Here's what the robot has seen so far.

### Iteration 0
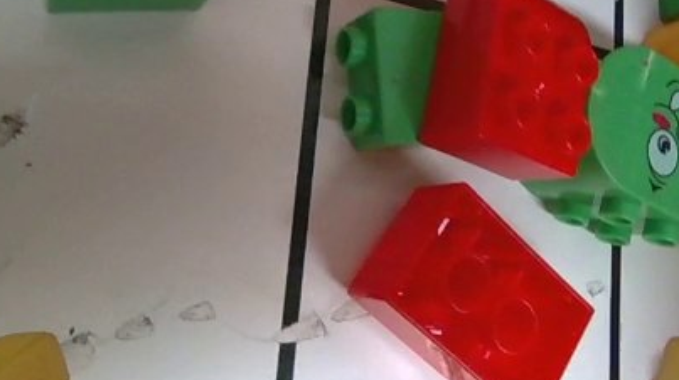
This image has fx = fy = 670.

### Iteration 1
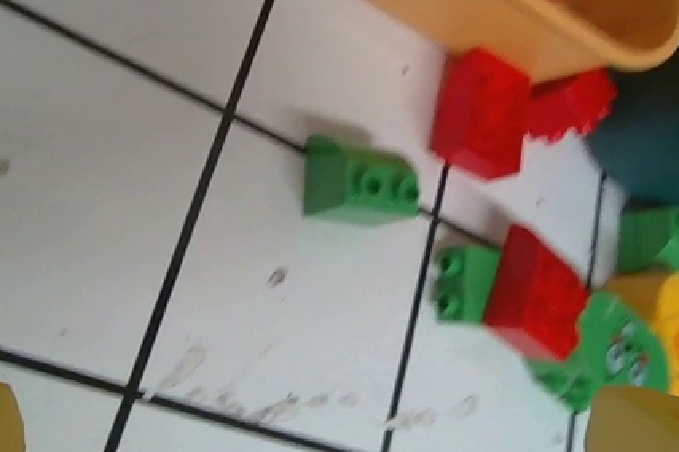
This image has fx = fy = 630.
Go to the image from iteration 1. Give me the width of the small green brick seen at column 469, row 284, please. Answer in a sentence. The real-world width of the small green brick seen at column 469, row 284 is close to 2.3 centimeters.
